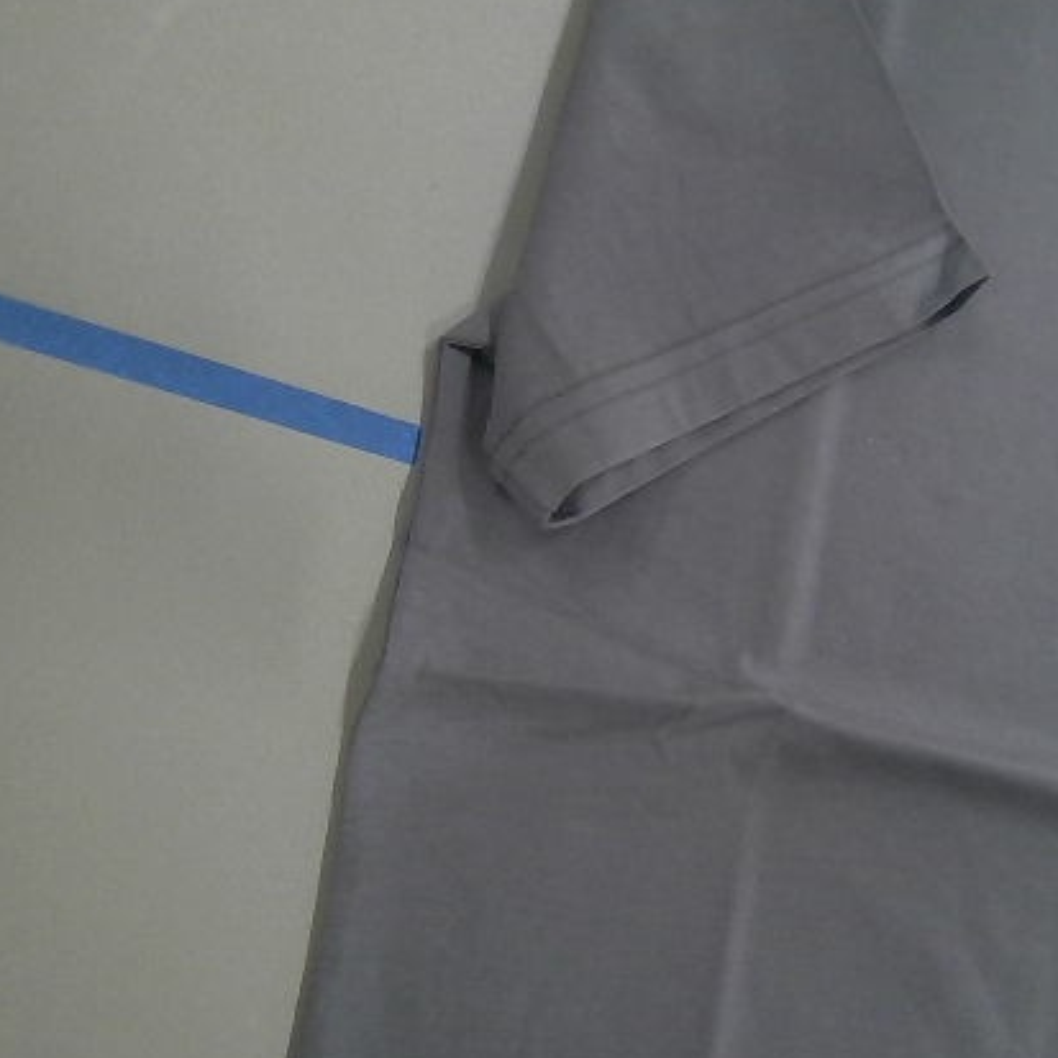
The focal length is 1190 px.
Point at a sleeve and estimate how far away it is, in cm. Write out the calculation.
Pixel: (741, 231)
Edges: (576, 61), (769, 411)
Size in pixels = √((769 - 576)² + (411 - 61)²) = 400 px
True size ≈ 10.6 cm
Depth = focal length · true size / size in pixels = 1190 · 10.6 / 400 = 31.5 cm
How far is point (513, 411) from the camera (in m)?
0.291
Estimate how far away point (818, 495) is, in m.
0.333
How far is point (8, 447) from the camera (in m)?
0.254
